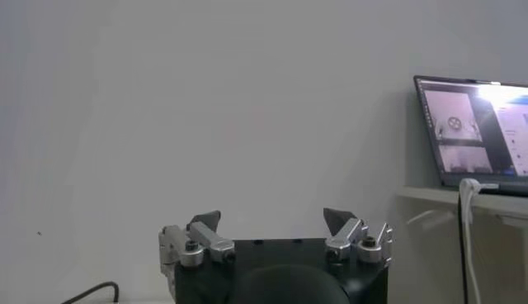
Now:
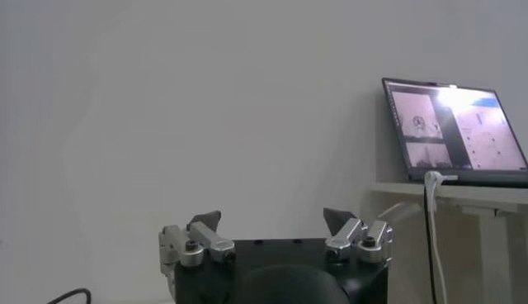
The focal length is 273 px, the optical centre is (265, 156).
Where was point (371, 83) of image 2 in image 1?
[402, 82]
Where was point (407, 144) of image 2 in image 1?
[441, 147]
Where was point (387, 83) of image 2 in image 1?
[419, 82]
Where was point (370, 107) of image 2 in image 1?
[401, 107]
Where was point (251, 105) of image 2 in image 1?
[274, 105]
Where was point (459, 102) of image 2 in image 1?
[502, 100]
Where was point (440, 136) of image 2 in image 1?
[480, 139]
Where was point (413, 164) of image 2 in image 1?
[447, 169]
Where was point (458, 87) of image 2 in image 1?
[501, 85]
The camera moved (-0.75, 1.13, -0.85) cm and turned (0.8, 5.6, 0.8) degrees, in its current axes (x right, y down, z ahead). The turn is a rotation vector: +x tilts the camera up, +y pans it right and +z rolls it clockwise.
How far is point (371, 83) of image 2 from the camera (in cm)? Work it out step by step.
Match in image 1: (402, 82)
Lens distortion: small
Corrected for the turn = (402, 82) rotated by (-0.8, -5.6, -0.8) degrees = (369, 87)
Shift in y = 87 − 83 = 4 px, too small to triangulate
Estimated depth ≈ 74.6 cm
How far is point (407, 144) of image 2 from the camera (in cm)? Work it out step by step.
Match in image 1: (441, 147)
Lens distortion: small
Corrected for the turn = (441, 147) rotated by (-0.8, -5.6, -0.8) degrees = (405, 149)
Shift in y = 149 − 144 = 5 px, too small to triangulate
Estimated depth ≈ 62.6 cm
